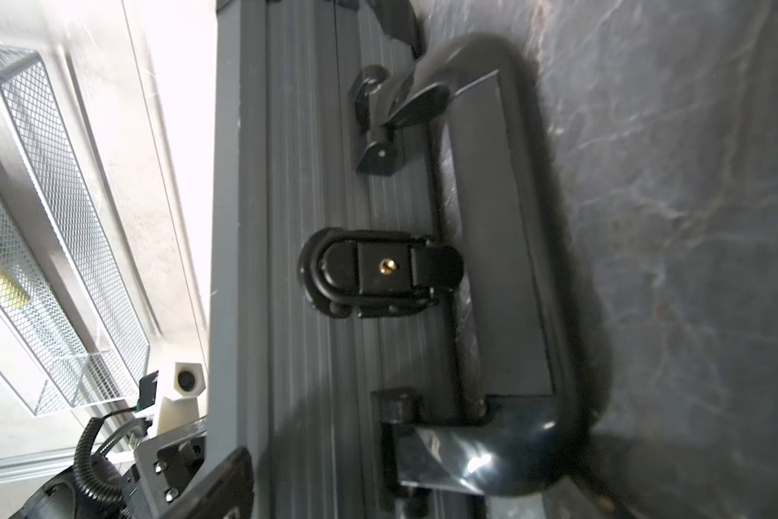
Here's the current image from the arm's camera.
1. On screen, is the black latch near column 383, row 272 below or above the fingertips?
In the image, the black latch near column 383, row 272 is above the fingertips.
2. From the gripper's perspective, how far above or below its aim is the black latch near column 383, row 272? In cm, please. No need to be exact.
Offset is 4 centimetres up.
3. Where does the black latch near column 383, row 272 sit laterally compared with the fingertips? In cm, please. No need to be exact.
About 1 centimetre left, I think.
